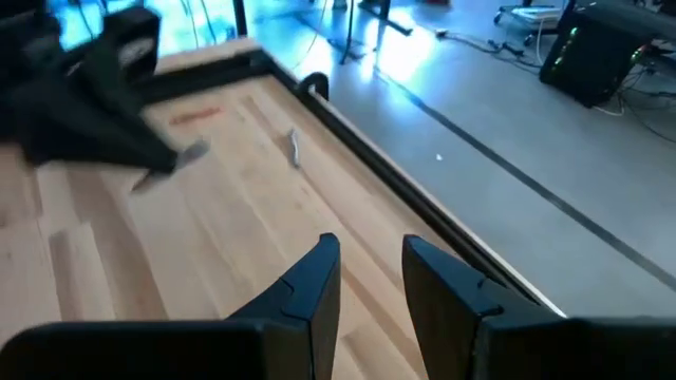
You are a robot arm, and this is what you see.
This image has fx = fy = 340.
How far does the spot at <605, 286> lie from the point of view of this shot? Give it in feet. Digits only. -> 4.6
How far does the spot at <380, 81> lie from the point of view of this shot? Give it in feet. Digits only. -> 8.1
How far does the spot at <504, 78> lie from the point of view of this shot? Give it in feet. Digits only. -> 8.6
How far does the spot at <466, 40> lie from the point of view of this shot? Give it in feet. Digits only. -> 10.0
